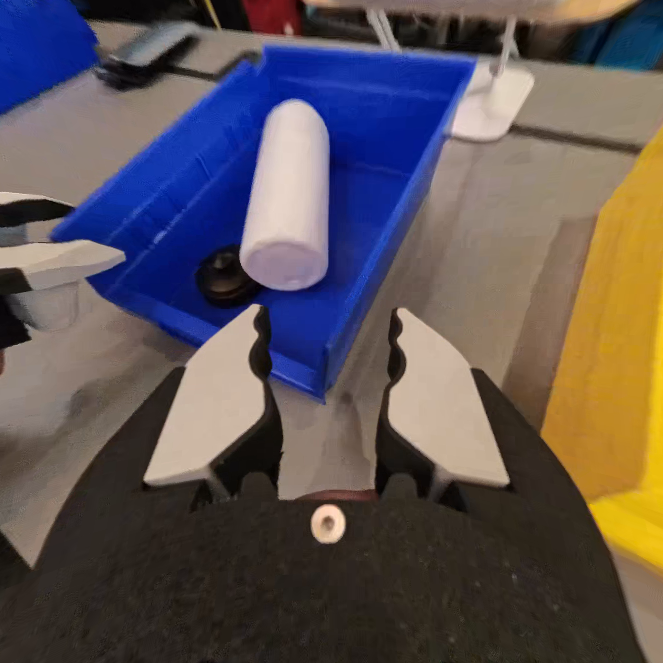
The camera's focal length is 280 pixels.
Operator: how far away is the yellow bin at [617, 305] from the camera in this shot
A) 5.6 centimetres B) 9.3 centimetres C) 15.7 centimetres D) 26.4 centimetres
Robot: C)
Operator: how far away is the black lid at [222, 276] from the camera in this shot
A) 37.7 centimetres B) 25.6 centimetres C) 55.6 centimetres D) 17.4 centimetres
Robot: B)
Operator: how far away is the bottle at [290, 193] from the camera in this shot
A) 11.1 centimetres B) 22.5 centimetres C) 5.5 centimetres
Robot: B)
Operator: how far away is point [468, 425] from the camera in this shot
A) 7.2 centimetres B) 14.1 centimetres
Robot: A)
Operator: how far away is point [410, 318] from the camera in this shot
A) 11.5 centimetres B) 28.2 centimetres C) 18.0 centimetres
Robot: A)
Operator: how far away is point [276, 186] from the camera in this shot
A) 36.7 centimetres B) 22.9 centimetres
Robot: B)
